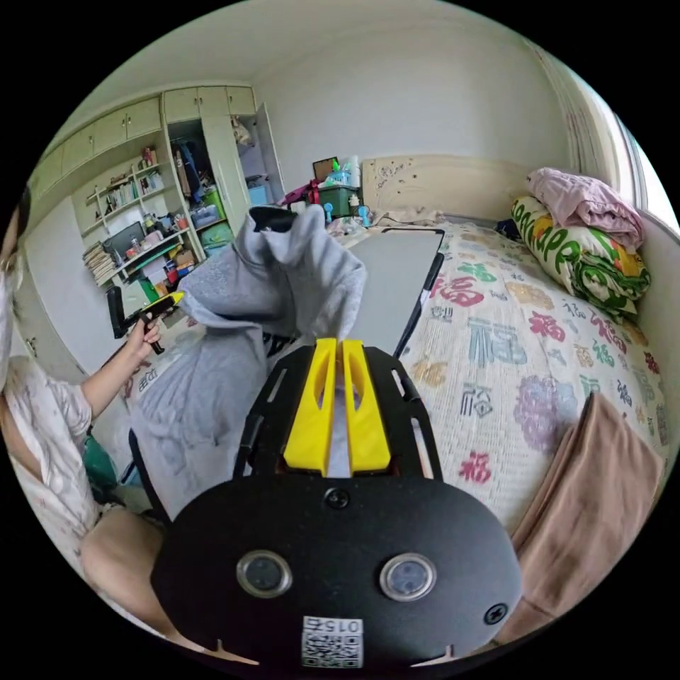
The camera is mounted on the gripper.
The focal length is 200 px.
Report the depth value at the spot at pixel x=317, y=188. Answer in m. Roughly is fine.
2.22 m

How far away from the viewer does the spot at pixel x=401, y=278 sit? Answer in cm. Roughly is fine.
84 cm

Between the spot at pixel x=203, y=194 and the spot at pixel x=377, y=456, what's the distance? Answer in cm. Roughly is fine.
394 cm

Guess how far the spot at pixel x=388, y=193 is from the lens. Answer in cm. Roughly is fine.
213 cm

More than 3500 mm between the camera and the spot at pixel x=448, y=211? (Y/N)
N

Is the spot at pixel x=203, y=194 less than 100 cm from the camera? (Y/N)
N

